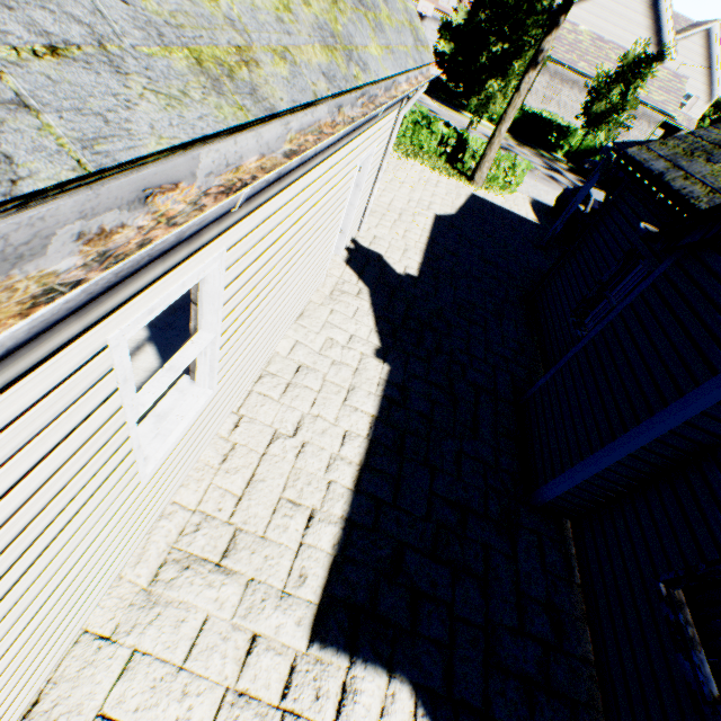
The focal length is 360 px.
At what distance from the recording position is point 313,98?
2.17 meters

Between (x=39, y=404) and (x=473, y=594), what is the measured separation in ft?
14.1

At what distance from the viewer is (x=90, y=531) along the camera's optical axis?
2.30m

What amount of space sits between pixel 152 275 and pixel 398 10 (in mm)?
6196

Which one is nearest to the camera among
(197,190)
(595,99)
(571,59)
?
(197,190)

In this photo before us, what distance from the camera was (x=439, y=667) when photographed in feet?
11.2

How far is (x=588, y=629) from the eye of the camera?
4.11 metres

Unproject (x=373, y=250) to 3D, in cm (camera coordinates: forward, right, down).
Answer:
(848, 30, -259)

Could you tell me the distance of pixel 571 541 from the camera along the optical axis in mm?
4828

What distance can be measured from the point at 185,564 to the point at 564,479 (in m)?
4.40

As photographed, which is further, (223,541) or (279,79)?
(223,541)

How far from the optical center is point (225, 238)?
239 centimetres

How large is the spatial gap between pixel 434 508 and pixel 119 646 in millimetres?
3294

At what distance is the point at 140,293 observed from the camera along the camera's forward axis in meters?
1.77

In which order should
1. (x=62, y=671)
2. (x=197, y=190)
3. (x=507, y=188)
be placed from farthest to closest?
(x=507, y=188)
(x=62, y=671)
(x=197, y=190)

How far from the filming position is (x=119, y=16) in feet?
3.77

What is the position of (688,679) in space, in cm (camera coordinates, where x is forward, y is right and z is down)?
(305, 278, 270)

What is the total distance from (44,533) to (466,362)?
20.2 ft

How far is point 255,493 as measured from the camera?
393 centimetres

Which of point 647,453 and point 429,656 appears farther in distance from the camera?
point 647,453

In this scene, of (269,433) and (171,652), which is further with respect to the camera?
(269,433)

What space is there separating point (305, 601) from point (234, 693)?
0.82m

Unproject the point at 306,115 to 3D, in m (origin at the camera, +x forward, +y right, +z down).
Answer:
(2.34, -0.35, -1.59)
